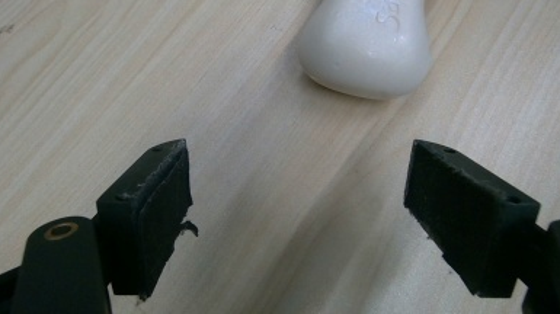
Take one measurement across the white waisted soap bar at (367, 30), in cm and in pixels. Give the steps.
Real size ≈ 4.7 cm
Opposite edges: (303, 29), (427, 32)
Apparent size = √((427 − 303)² + (32 − 29)²) = 124 px
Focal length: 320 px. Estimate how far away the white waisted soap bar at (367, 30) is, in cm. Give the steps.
Depth = focal length × real size ÷ apparent size = 320 × 4.7 ÷ 124 = 12.1 cm
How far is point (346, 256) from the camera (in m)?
0.126
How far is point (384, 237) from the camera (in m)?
0.127
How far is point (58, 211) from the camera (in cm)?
13.6
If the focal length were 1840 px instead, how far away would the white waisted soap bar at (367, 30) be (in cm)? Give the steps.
Depth = focal length × real size ÷ apparent size = 1840 × 4.7 ÷ 124 = 69.7 cm
